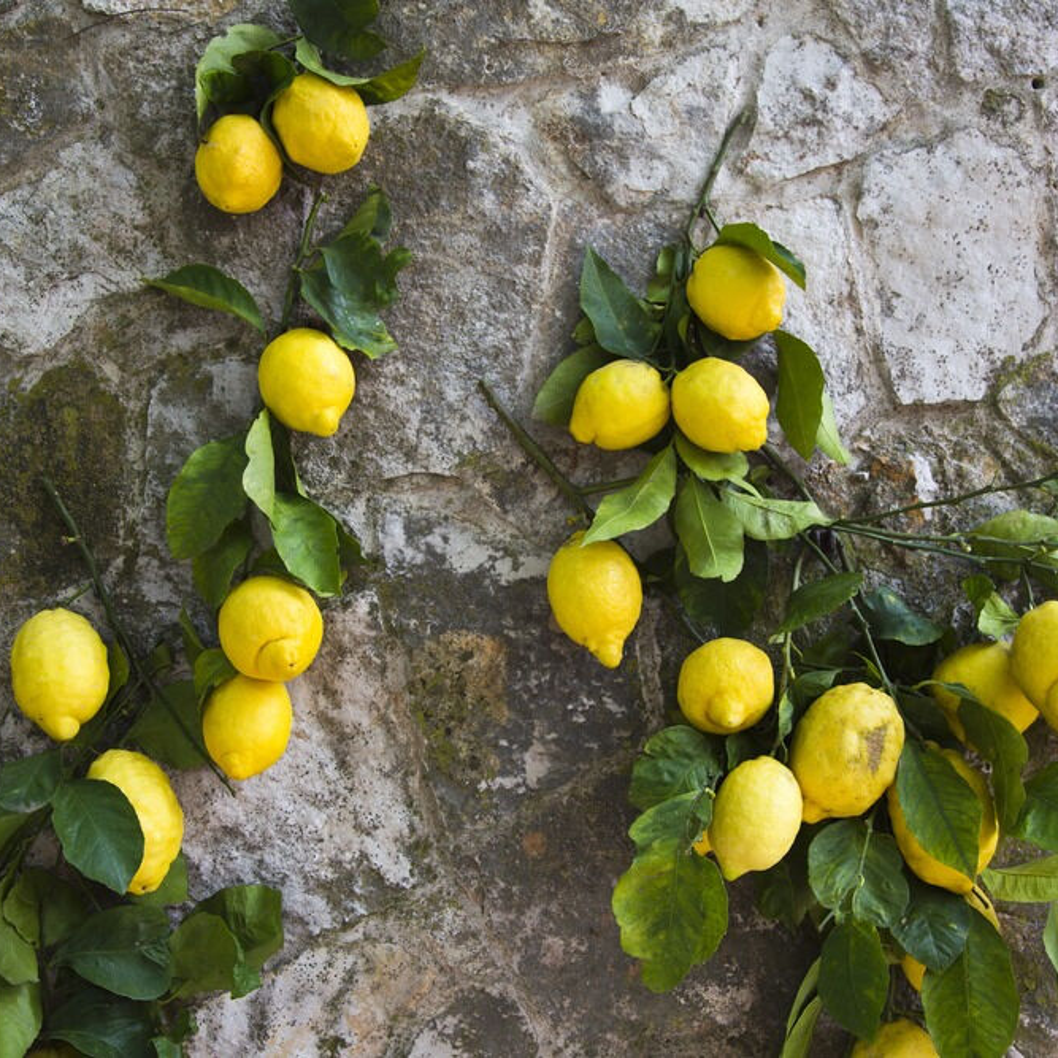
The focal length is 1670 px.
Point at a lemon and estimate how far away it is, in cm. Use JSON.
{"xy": [923, 857], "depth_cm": 109.2}
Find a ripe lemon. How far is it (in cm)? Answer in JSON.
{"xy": [148, 811], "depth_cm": 107.4}
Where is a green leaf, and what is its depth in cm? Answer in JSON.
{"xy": [670, 912], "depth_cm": 106.9}
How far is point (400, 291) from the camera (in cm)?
114.7
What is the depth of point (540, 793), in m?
1.159
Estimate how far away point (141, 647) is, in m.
1.137
